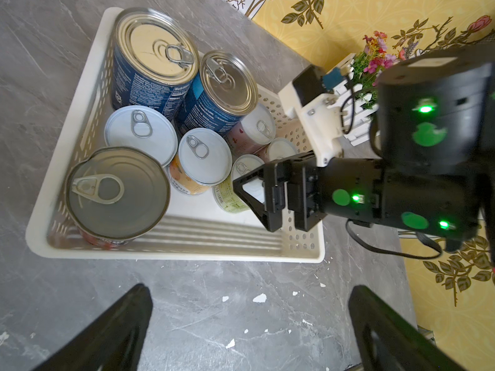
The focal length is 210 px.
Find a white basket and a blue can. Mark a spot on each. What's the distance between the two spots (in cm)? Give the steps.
White basket: at (202, 234), depth ~ 31.0 cm
Blue can: at (221, 99), depth ~ 25.6 cm
Difference in the image plane ~ 17.2 cm
Depth difference = 31.0 - 25.6 = 5.4 cm
Distance = sqrt(difference in the image plane**2 + depth difference**2) = sqrt(17.2**2 + 5.4**2) = 18.0 cm
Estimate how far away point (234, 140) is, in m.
0.352
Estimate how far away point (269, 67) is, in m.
0.514
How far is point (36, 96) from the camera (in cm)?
24.4
